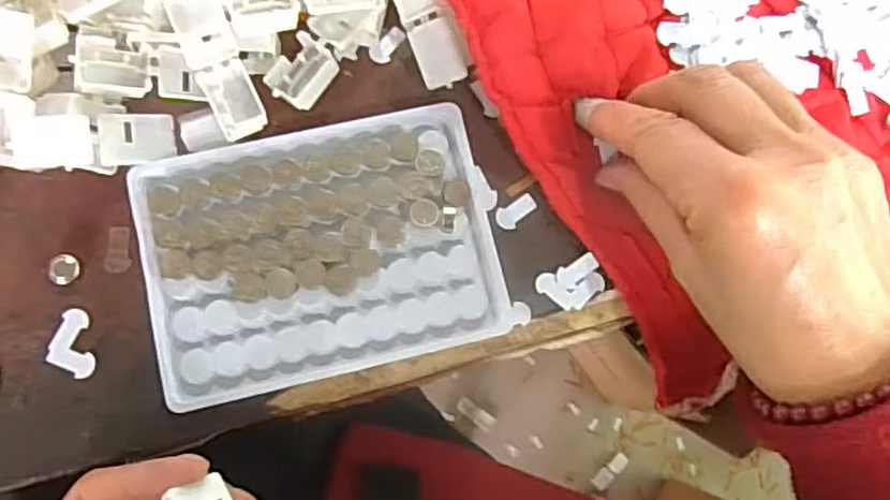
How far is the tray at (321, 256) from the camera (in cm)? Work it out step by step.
Edge pixels: (143, 271), (495, 198)
Actual span: about 13.7 cm
Span in the image = sqrt((495 - 143)^2 + (271 - 198)^2) = 359 px
Focal length: about 720 px
Distance from the camera = focal length * actual span / span in the image = 720 * 13.7 / 359 = 27.5 cm
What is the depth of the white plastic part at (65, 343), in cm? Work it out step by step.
Edge pixels: (74, 307), (75, 379)
Actual span: about 2.6 cm
Span in the image = sqrt((75 - 74)^2 + (379 - 307)^2) = 72 px
Distance from the camera = focal length * actual span / span in the image = 720 * 2.6 / 72 = 26.0 cm
